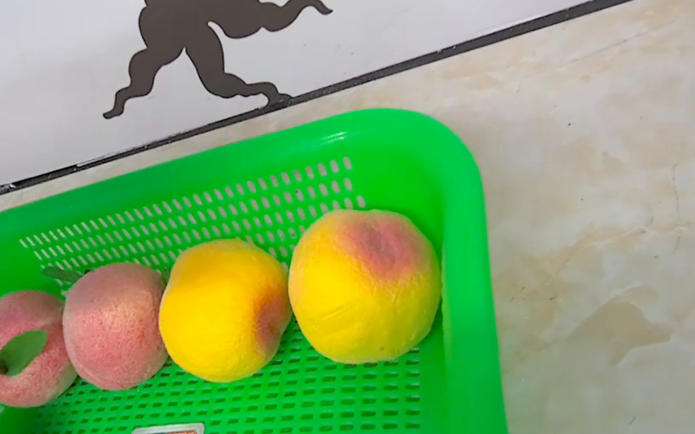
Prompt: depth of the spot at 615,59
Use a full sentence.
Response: The z-distance from the camera to the spot at 615,59 is 41.2 centimeters.

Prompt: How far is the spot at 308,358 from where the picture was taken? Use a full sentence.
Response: The spot at 308,358 has a depth from the camera of 34.0 centimeters.

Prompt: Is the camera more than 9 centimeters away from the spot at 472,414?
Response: yep

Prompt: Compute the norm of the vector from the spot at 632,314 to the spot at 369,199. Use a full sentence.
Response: Between the spot at 632,314 and the spot at 369,199, the distance is 14.2 centimeters.

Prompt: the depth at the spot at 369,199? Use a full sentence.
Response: As far as I can tell, the spot at 369,199 is 32.5 centimeters from the camera.

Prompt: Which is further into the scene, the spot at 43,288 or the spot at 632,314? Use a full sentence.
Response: Between the spot at 43,288 and the spot at 632,314, the object deeper in the scene is the spot at 43,288.

